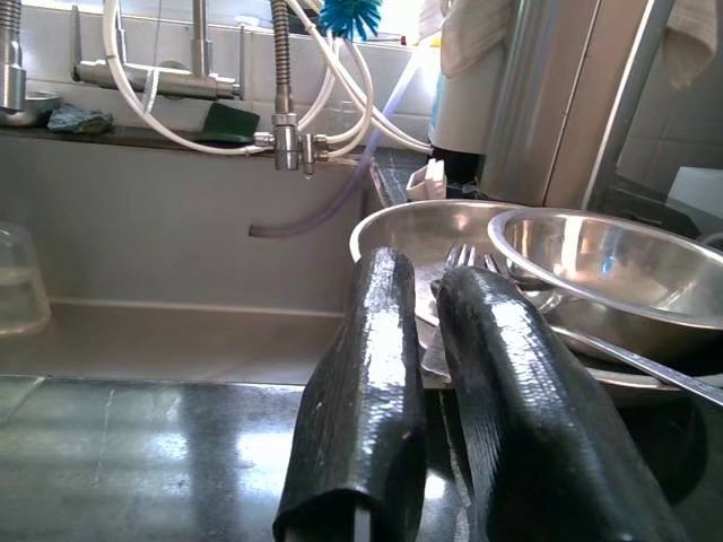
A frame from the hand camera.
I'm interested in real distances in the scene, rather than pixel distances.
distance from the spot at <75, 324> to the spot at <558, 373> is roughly 63.6 centimeters
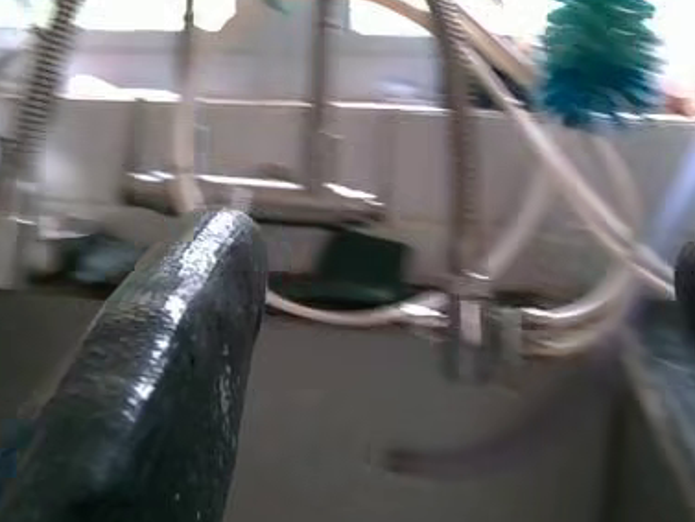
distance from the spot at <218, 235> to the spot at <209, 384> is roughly 2.2 centimeters
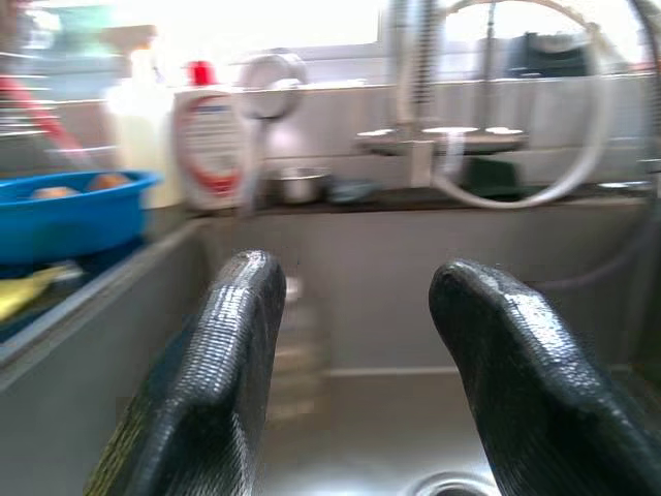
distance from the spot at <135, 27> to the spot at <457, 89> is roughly 35.4 centimeters
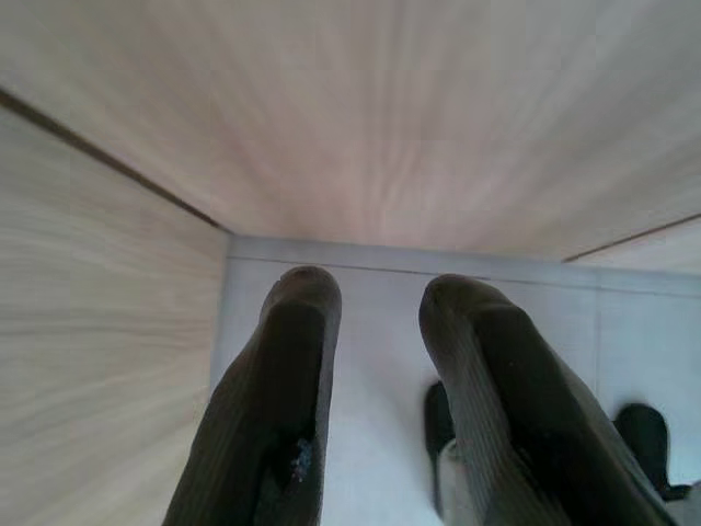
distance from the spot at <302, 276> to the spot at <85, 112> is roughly 26.0 centimeters
